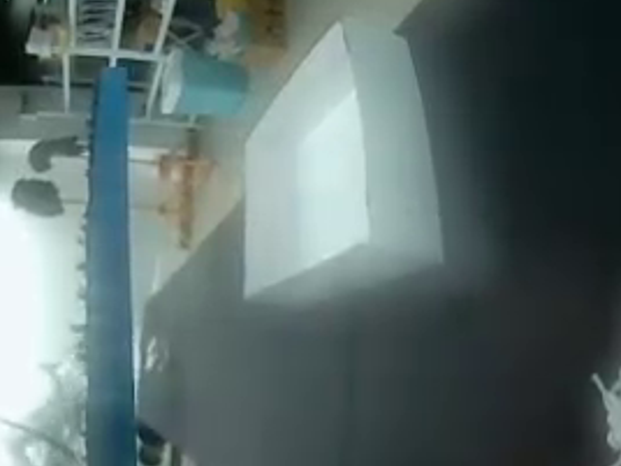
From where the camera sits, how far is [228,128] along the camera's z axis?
13.739ft

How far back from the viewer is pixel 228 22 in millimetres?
3018

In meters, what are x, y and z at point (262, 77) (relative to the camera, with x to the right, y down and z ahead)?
(-0.280, -1.154, 3.536)

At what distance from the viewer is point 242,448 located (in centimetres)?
98.3

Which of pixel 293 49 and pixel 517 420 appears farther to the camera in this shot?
pixel 293 49

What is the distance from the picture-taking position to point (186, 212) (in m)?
4.824

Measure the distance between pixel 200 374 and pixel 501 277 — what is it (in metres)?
1.147

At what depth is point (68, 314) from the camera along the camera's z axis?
3960mm

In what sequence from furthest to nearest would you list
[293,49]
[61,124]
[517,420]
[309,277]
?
1. [61,124]
2. [293,49]
3. [309,277]
4. [517,420]

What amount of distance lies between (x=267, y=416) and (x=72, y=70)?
432.0cm

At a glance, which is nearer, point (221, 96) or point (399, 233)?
point (399, 233)

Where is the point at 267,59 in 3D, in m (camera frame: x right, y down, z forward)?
(-0.218, -1.217, 3.305)

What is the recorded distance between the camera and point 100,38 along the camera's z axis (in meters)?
3.643

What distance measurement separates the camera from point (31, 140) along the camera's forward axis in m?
4.285

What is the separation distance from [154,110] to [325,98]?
4587 mm

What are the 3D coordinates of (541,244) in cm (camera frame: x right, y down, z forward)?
(20.8, -0.2, 40.2)

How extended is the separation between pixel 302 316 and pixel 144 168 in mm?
4308

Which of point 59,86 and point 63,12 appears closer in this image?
point 63,12

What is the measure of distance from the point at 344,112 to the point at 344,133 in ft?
0.079

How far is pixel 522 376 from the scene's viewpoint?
395 mm

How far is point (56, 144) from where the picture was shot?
430.4cm

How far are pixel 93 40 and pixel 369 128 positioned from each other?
390.0 centimetres

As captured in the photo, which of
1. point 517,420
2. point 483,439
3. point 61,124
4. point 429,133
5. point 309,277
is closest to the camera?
point 517,420
